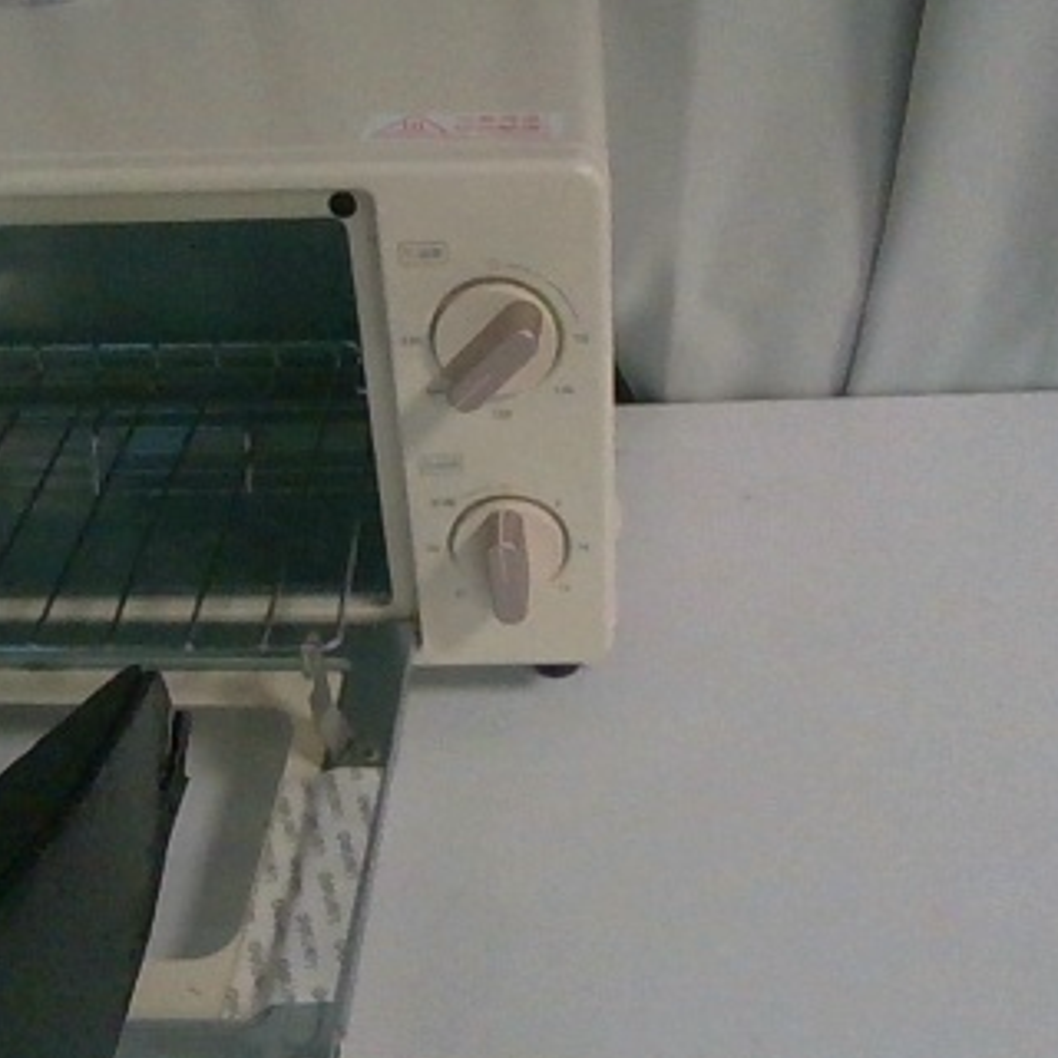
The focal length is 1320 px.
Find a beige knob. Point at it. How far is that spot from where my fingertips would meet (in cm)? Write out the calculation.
Where the fingertips would meet: at (643, 678), depth ≈ 10.0 cm
Beige knob: at (497, 335), depth ≈ 35.5 cm
Ahead = object depth - fingertip depth = 35.5 - 10.0 = 25.5 cm
Right of the fingertips ≈ -1.9 cm
Down from the fingertips ≈ -3.5 cm
Total distance = √(ahead² + right² + down²) = √(25.5² + (-1.9)² + (-3.5)²) = 25.8 cm
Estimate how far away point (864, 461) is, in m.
0.565
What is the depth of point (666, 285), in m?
0.579
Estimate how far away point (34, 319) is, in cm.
52.3
